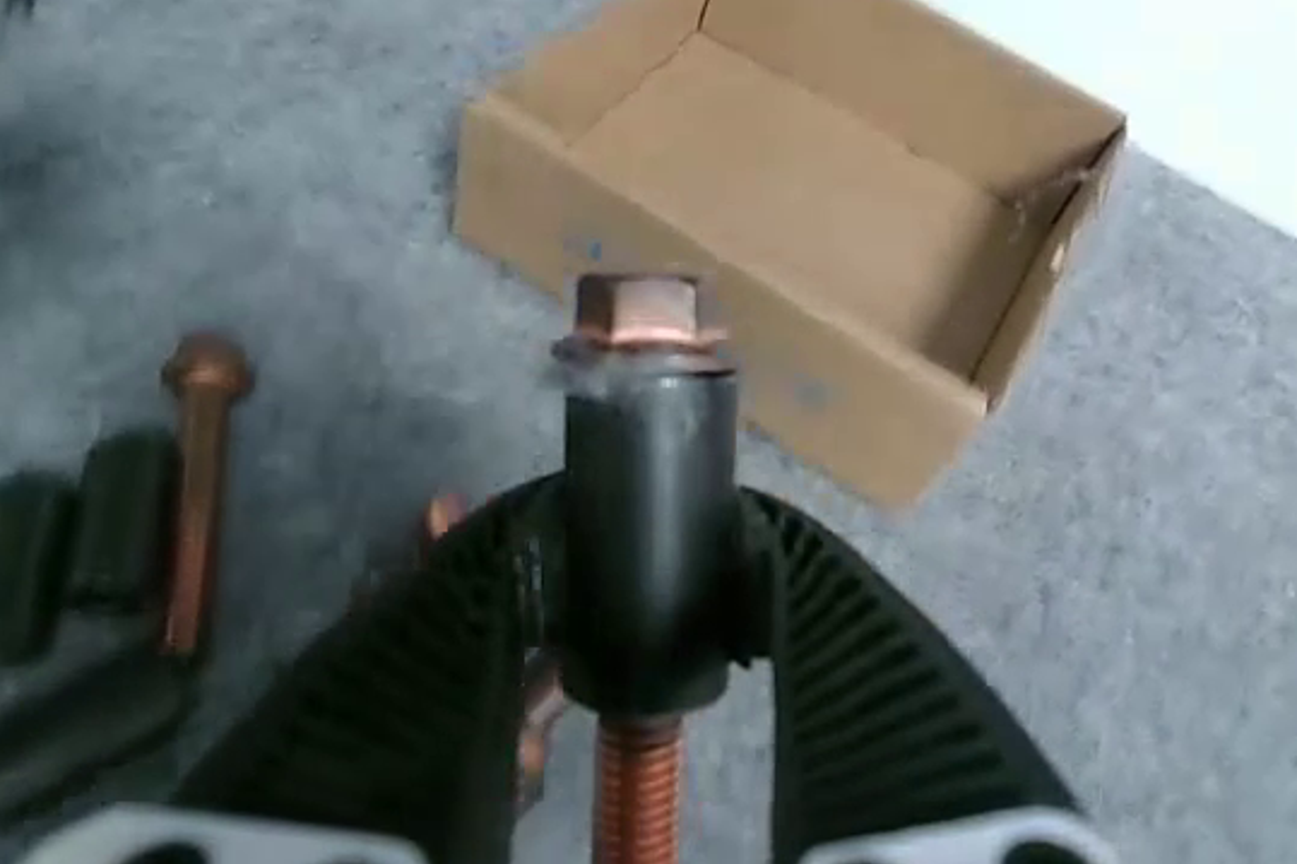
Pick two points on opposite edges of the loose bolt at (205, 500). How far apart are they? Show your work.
Real span ≈ 7.3 cm
Edges: (204, 646), (207, 333)
Span in pixels = sqrt((207 - 204)^2 + (646 - 333)^2) = 313 px
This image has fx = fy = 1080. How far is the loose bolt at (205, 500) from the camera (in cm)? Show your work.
Distance = focal length * real span / span in pixels = 1080 * 7.3 / 313 = 25.2 cm
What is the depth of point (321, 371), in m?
0.276
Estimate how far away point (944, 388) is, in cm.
25.7
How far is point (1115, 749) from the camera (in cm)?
26.3
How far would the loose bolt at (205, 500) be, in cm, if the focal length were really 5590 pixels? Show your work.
Distance = focal length * real span / span in pixels = 5590 * 7.3 / 313 = 130.4 cm
